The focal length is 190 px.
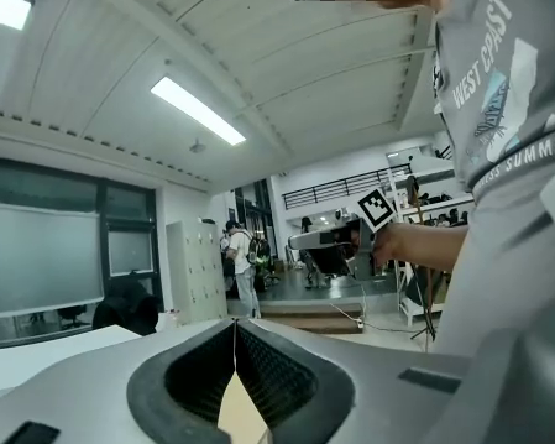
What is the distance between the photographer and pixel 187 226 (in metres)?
2.558

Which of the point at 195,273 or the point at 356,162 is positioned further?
the point at 356,162

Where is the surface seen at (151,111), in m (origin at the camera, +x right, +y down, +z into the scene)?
(-1.305, -1.240, 1.561)

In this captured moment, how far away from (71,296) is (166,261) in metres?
1.467

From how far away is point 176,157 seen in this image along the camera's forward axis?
256.7 cm

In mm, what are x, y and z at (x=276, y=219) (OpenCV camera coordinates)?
(-29, -68, 5129)

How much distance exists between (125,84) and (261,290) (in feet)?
13.847

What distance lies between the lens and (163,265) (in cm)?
256.2

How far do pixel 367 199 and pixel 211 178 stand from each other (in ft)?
12.449

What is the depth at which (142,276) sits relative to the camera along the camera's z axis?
2334 mm

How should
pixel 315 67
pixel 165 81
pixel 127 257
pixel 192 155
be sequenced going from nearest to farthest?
pixel 165 81 → pixel 315 67 → pixel 127 257 → pixel 192 155

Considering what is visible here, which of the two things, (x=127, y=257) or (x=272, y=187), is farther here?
(x=272, y=187)

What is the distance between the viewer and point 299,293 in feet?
11.488

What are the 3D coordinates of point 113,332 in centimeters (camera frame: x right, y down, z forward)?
(-51.6, 36.7, 39.8)

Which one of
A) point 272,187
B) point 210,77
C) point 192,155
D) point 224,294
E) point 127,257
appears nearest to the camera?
point 210,77

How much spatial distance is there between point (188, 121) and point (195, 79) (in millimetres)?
620

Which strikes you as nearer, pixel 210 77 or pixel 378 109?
pixel 210 77

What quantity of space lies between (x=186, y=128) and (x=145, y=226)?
5.629 feet

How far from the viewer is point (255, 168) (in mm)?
3457

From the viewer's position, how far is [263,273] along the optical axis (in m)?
4.545

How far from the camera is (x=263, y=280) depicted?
4251 millimetres

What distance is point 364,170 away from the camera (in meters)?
5.097

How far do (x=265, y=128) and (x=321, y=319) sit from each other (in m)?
2.677
